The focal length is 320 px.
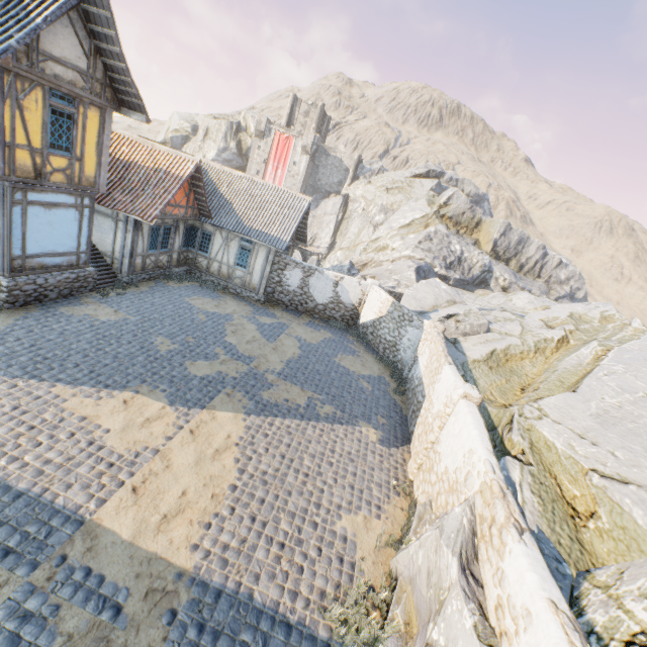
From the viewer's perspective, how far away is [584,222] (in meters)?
68.2

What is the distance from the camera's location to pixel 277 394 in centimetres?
1126

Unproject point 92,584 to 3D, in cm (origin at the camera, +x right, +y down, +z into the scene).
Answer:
(-360, 407, 504)

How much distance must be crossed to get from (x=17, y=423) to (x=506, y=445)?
39.8ft

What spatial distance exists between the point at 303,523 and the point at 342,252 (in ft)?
124

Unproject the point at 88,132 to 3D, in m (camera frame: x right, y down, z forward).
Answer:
(-8.19, -6.64, 11.27)

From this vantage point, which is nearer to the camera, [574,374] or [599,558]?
[599,558]

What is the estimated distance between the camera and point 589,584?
545cm

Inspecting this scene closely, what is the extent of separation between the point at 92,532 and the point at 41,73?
1210 cm

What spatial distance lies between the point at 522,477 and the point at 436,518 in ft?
7.29

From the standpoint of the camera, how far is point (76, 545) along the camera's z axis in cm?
543

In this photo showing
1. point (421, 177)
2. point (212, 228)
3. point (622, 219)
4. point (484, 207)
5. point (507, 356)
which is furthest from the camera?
point (622, 219)

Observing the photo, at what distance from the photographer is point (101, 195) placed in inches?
555

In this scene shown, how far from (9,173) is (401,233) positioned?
33115 mm

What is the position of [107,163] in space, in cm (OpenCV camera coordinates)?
(-827, -614, 1240)

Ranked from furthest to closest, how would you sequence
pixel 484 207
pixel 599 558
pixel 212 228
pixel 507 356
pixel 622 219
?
1. pixel 622 219
2. pixel 484 207
3. pixel 212 228
4. pixel 507 356
5. pixel 599 558

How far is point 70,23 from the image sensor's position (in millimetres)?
9508

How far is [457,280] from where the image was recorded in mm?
28109

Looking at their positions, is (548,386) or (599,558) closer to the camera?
(599,558)

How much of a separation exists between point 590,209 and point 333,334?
8364 cm

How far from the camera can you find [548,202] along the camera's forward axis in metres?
79.1

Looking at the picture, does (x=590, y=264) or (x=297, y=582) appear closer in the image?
(x=297, y=582)

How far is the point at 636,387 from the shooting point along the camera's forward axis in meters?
10.6
